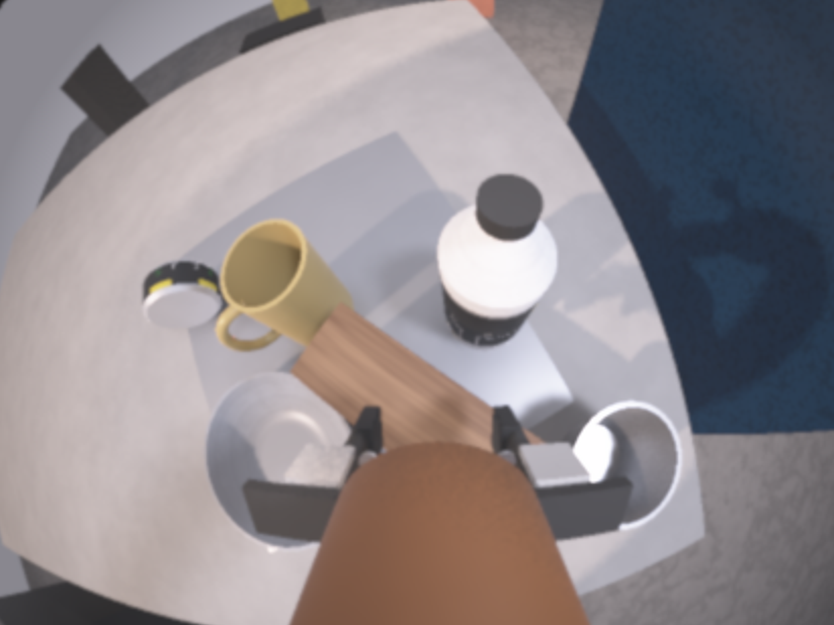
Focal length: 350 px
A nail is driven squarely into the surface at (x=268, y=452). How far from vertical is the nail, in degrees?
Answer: 0°
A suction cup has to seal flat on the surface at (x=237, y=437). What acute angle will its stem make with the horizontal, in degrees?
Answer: 49°
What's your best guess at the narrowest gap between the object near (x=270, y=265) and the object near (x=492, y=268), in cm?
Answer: 8.2 cm
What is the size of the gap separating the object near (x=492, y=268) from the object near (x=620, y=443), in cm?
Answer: 8.0 cm
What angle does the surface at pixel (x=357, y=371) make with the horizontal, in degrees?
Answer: 0°
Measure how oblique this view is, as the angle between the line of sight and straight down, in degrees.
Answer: 19°
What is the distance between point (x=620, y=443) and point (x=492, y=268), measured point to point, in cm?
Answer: 20.4 cm
